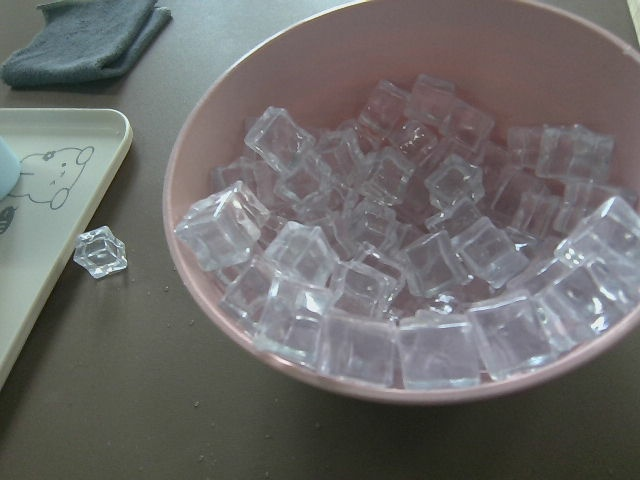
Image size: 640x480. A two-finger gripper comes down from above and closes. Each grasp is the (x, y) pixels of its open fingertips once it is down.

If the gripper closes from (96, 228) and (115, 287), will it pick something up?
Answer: Yes

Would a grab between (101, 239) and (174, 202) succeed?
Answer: No

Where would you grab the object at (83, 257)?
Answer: [[70, 271], [138, 244]]

